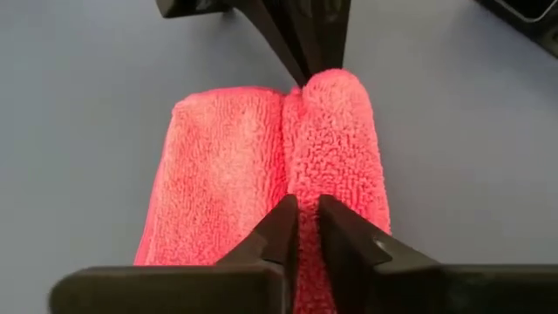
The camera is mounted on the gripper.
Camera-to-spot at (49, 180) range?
The camera is 0.187 m from the spot at (49, 180).

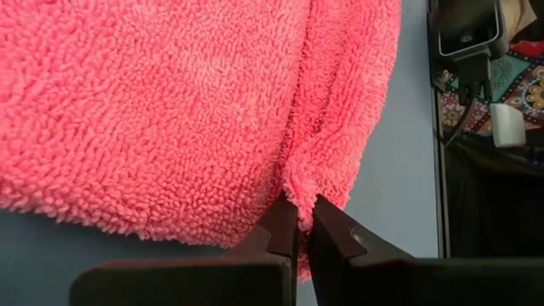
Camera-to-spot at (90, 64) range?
The camera is 0.095 m from the spot at (90, 64).

